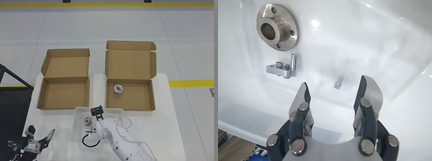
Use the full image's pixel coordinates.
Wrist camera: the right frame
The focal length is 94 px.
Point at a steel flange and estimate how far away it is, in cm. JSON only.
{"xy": [277, 27], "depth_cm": 10.7}
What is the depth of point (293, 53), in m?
0.145
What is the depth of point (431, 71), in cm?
13.5
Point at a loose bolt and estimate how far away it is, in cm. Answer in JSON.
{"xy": [338, 82], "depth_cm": 16.6}
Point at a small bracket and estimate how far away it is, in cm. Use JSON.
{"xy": [283, 68], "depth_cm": 15.0}
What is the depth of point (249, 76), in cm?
18.7
